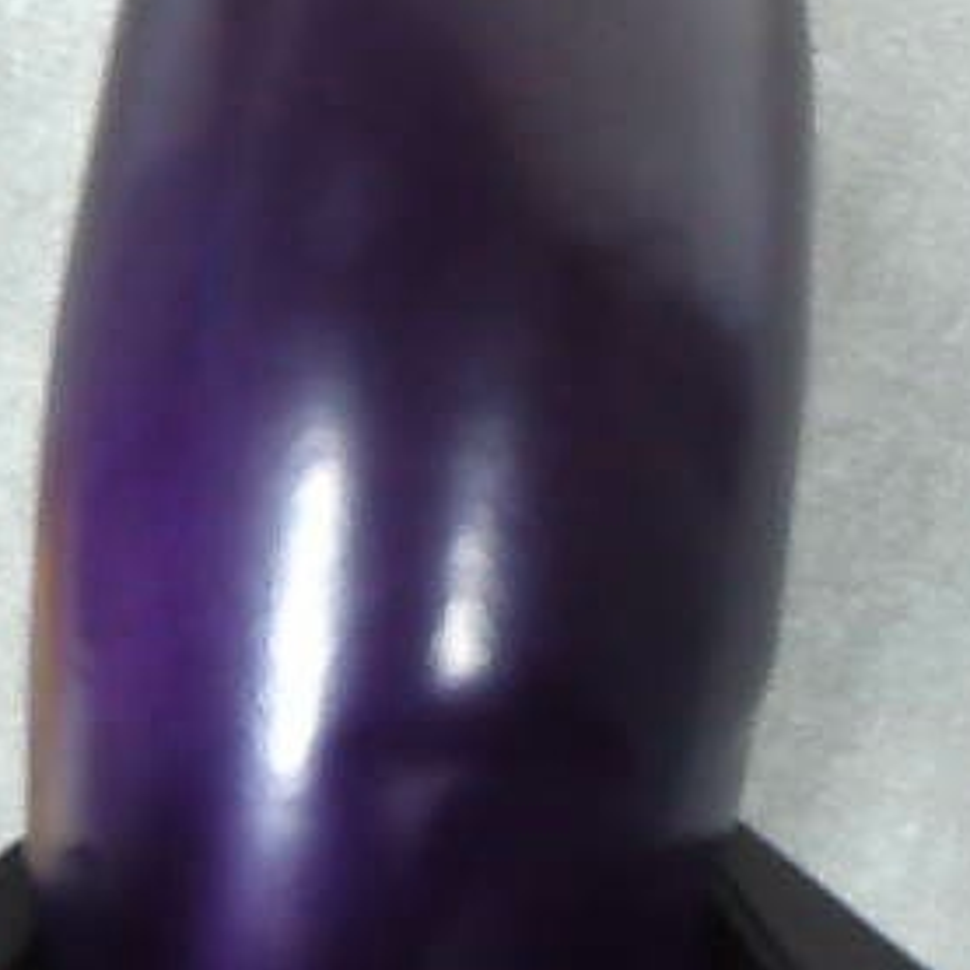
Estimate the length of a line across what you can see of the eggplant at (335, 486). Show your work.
True size: about 4.3 cm
Endpoints: (45, 460), (784, 528)
Apparent size = sqrt((784 - 45)^2 + (528 - 460)^2) = 742 px
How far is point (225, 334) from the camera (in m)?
0.08
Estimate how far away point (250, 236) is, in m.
0.08
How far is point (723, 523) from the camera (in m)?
0.09
